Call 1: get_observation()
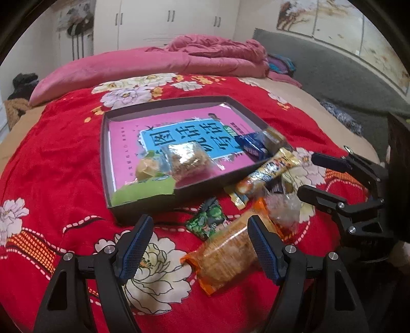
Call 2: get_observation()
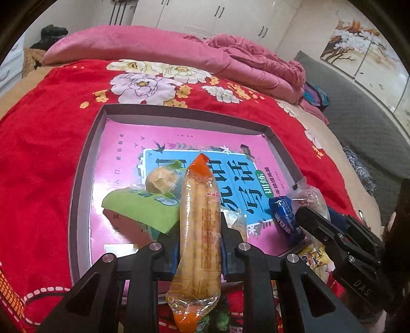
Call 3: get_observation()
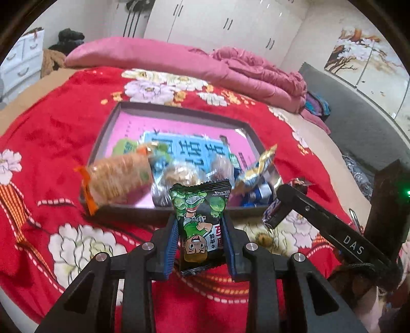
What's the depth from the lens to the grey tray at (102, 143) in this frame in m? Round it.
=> 0.20 metres
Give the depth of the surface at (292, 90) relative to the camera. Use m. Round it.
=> 0.80 metres
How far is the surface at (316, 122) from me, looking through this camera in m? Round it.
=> 1.11 metres
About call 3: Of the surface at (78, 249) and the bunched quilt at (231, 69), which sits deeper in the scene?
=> The bunched quilt at (231, 69)
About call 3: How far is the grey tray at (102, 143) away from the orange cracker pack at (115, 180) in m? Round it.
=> 0.10 metres
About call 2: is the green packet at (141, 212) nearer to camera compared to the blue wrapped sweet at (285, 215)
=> Yes
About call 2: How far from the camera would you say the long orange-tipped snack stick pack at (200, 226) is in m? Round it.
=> 0.08 metres
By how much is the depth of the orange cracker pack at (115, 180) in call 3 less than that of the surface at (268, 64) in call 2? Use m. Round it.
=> 0.47 metres
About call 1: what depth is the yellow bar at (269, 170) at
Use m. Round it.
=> 0.20 metres
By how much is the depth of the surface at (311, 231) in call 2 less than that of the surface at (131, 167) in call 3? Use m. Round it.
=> 0.06 metres
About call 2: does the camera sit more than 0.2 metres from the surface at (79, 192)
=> No
